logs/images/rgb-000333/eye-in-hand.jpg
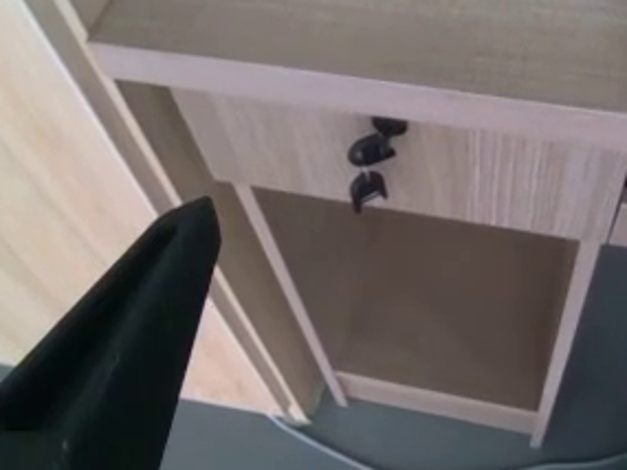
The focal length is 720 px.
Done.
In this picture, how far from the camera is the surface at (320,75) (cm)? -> Roughly 38.2 cm.
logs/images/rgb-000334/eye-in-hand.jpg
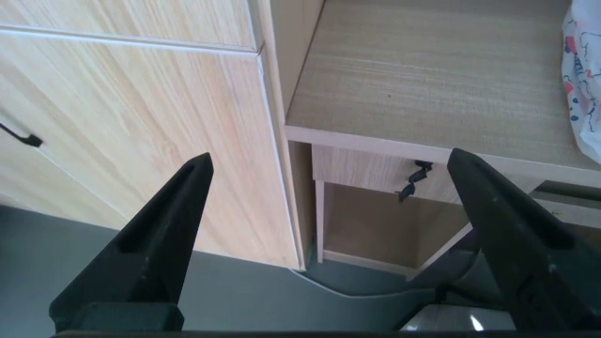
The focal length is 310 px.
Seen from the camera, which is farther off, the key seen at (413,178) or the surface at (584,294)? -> The key seen at (413,178).
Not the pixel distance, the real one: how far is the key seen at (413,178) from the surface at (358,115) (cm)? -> Roughly 10.2 cm.
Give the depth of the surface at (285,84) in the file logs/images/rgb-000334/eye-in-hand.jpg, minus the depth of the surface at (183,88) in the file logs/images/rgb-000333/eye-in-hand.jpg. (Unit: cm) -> -10.3 cm.
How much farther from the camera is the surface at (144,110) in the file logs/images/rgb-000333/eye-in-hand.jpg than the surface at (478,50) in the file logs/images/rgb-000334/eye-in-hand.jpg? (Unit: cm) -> 8.2 cm.
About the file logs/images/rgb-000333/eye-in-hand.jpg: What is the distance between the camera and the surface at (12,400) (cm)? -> Roughly 9.0 cm.
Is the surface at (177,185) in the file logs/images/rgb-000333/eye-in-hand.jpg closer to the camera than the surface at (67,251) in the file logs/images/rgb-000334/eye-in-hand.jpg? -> Yep.
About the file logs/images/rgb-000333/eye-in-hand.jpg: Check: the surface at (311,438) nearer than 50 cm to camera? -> Nope.
